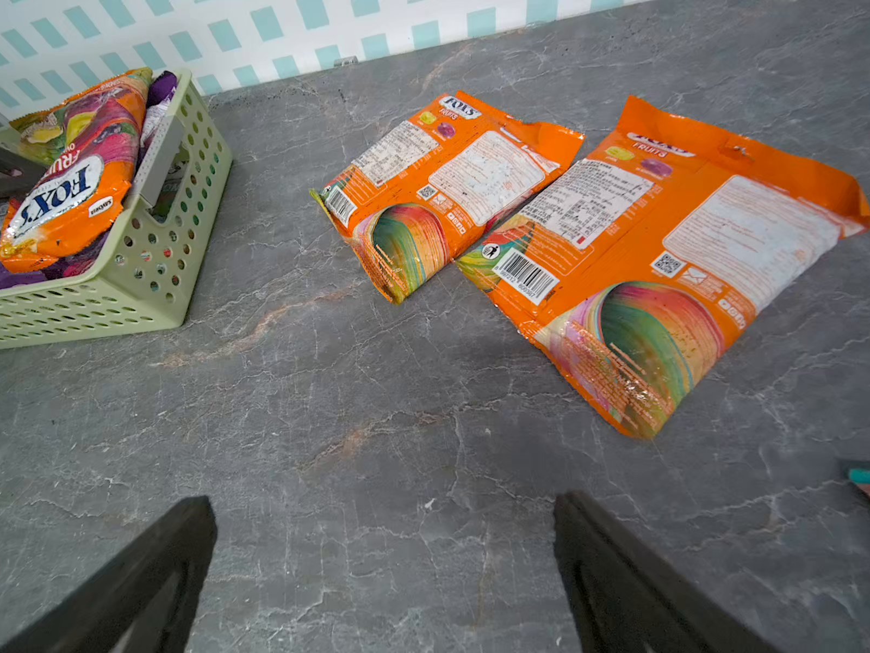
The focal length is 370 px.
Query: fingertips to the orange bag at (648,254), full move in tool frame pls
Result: right: 5.8 inches, up: 1.0 inches and forward: 5.3 inches
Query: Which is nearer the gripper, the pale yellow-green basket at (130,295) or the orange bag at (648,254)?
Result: the orange bag
